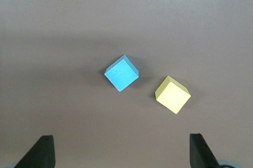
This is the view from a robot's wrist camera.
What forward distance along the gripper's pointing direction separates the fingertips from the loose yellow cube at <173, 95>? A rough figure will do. 39 cm
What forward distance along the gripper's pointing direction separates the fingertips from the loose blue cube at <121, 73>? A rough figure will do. 39 cm
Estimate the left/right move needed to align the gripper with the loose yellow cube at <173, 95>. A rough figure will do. right by 10 cm
